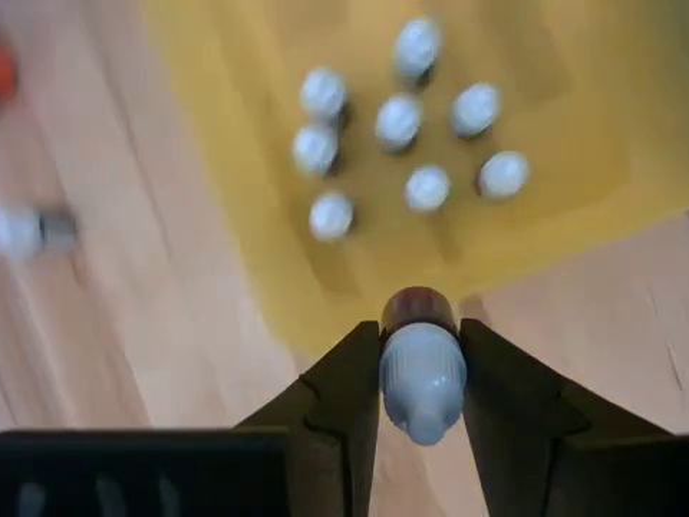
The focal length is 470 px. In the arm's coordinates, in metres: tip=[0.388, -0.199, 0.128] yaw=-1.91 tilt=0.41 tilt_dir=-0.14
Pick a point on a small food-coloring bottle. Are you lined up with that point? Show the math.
Small food-coloring bottle: at (421, 376)
Where the gripper would land: (424, 344)
Offset right in the picture ≈ 0.000 m
Offset up in the picture ≈ -0.002 m
Picture right, in the arm's axes = (cos(yaw), sin(yaw)) = (cos(-1.91), sin(-1.91)) = (-0.333, -0.943)
Picture up, in the arm's axes = (-sin(yaw), cos(yaw)) = (0.943, -0.333)
Move = offset right × picture right + offset up × picture up = 0.000 × (-0.333, -0.943) + (-0.002) × (0.943, -0.333) = (-0.002, 0.001) m
New position = tip + move = (0.388, -0.199) + (-0.002, 0.001) = (0.386, -0.198) m
Length of the move = √((-0.002)² + 0.001²) = 0.002 m
Lined up (within 0.02 m)? 0.002 < 0.02, so yes
